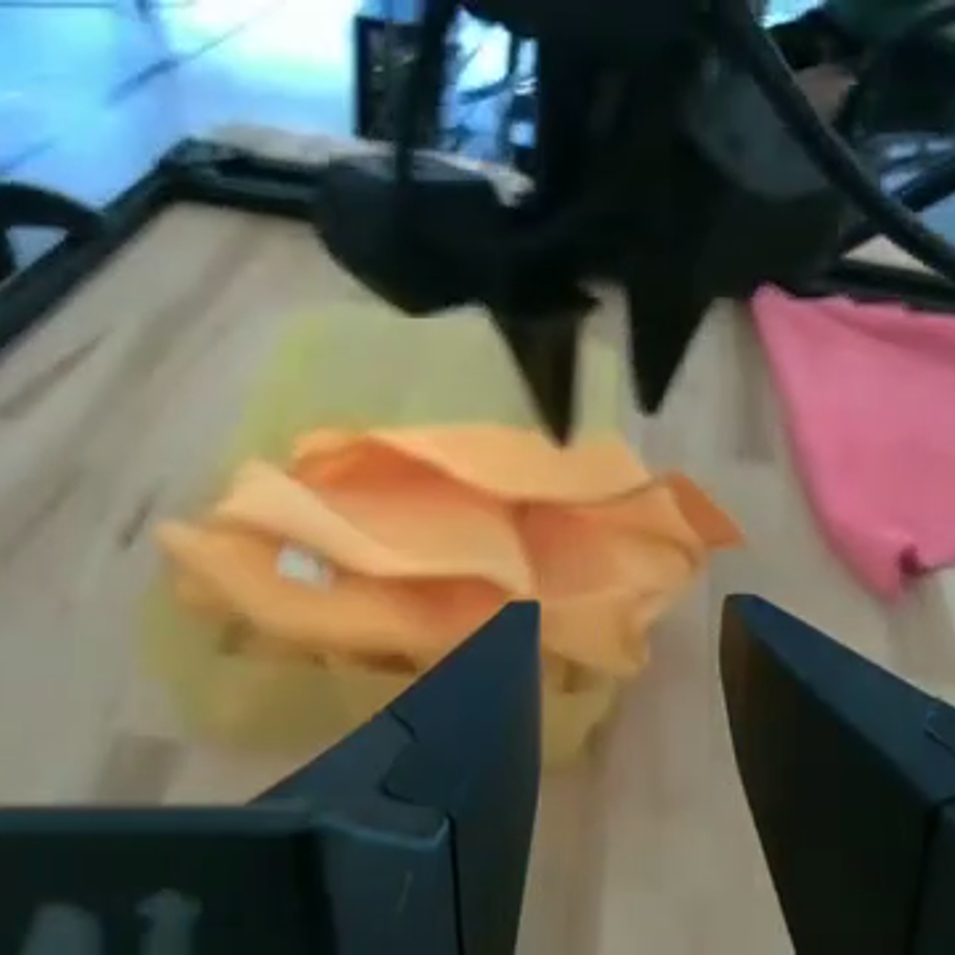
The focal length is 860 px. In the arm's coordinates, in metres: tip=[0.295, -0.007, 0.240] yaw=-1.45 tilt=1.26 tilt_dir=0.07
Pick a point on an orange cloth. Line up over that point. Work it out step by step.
Orange cloth: at (362, 553)
Where the gripper would land: below the image
Gap right in the image ≈ -0.061 m
Gap up in the image ≈ 0.168 m
Image right, in the arm's axes = (cos(yaw), sin(yaw)) = (cos(-1.45), sin(-1.45)) = (0.121, -0.993)
Image up, in the arm's axes = (-sin(yaw), cos(yaw)) = (0.993, 0.121)
Move = gap right × image right + gap up × image up = -0.061 × (0.121, -0.993) + 0.168 × (0.993, 0.121) = (0.159, 0.081) m
New position = tip + move = (0.295, -0.007) + (0.159, 0.081) = (0.454, 0.074) m
Distance to move = √(0.159² + 0.081²) = 0.178 m
Lined up before the move (within 0.02 m)? 0.178 ≥ 0.02, so no
